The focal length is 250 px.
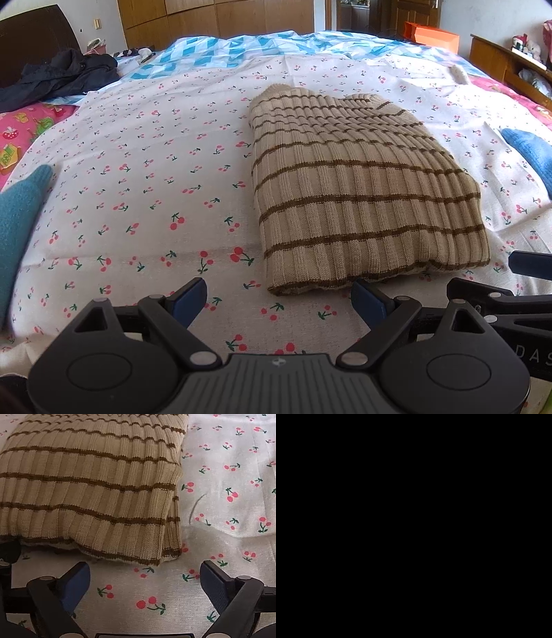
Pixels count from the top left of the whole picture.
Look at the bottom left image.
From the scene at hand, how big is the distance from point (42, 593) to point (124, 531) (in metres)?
0.100

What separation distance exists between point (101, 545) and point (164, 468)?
0.075 metres

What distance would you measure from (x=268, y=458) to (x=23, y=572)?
0.918ft

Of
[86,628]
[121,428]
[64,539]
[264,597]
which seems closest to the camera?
[264,597]

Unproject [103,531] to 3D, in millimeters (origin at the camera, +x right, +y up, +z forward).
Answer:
(-25, -4, 175)

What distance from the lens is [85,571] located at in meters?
0.121

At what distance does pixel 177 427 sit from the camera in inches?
9.14

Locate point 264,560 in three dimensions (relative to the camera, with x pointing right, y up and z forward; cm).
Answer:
(10.1, -3.0, 18.1)

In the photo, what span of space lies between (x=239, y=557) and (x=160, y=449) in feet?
0.358

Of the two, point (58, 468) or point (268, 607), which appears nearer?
point (268, 607)

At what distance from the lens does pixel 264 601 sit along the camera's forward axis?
8.0 cm

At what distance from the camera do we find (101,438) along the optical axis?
20.6cm

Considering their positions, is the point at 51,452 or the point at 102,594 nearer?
the point at 102,594

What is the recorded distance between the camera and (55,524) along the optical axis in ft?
0.582

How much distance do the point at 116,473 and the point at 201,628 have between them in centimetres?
13.1

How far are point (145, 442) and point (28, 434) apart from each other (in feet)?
0.370

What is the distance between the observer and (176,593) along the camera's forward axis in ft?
0.551

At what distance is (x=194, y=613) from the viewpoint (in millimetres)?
159

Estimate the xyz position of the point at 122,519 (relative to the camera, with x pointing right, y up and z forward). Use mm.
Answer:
(-11, 5, 177)

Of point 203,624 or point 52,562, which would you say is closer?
point 203,624

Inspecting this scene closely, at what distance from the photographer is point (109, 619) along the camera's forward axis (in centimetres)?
15.9

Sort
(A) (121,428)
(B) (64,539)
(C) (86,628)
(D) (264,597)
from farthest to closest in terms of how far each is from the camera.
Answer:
(A) (121,428) > (B) (64,539) > (C) (86,628) > (D) (264,597)

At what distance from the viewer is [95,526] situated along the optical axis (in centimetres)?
17.6
